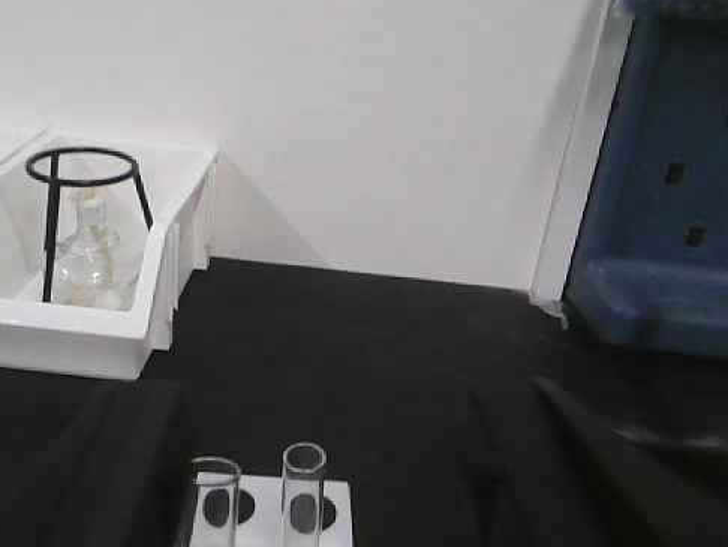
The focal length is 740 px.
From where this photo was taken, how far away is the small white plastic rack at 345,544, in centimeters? 30.2 cm
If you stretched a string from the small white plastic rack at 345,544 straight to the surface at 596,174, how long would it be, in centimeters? 45.5 cm
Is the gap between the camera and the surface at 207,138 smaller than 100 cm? yep
